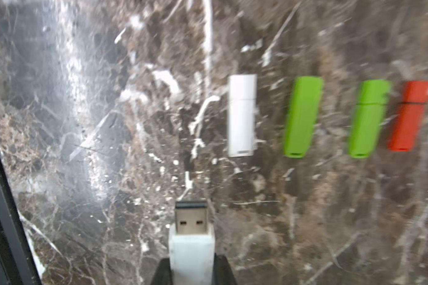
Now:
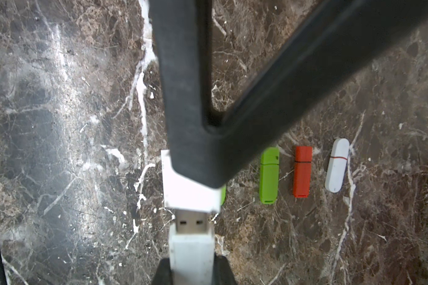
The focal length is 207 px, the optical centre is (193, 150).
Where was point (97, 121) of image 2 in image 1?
[140, 26]
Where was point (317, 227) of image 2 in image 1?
[406, 190]
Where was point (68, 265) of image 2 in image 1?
[104, 225]
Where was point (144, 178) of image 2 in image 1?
[203, 116]
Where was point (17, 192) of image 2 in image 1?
[31, 128]
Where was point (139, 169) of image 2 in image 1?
[197, 104]
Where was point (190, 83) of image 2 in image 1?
moved
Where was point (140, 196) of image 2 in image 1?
[197, 141]
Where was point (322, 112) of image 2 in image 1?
out of view
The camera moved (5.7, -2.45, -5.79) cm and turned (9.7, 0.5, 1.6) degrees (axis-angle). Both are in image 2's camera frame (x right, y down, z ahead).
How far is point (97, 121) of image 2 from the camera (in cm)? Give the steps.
Same point in image 1: (140, 26)
Lens distortion: small, but non-square pixels can throw off triangulation
Depth by eye ≈ 20.3 cm
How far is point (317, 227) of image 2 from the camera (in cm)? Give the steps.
Same point in image 1: (406, 190)
Lens distortion: small, but non-square pixels can throw off triangulation
Depth by eye ≈ 25.4 cm
